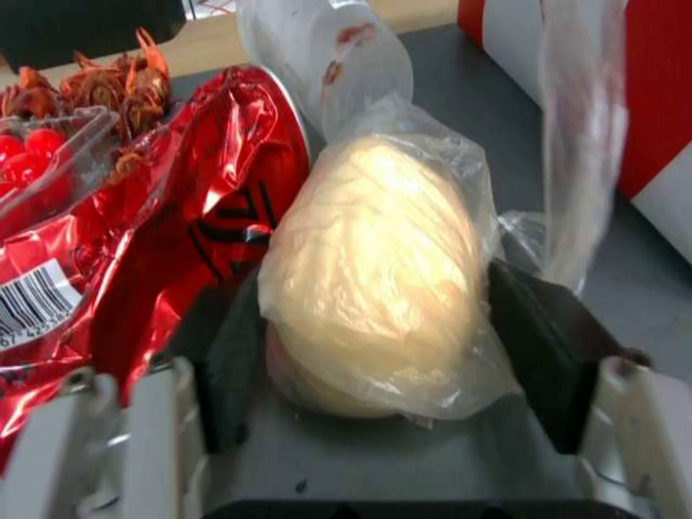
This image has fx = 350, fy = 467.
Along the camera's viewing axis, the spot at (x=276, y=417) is 13.5 cm out.
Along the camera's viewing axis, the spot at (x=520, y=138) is 22.8 cm out.
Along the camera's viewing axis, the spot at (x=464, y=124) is 24.5 cm out.
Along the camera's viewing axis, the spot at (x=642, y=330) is 13.2 cm out.
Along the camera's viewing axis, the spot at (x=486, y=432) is 12.2 cm out.
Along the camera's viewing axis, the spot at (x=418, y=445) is 12.2 cm out.
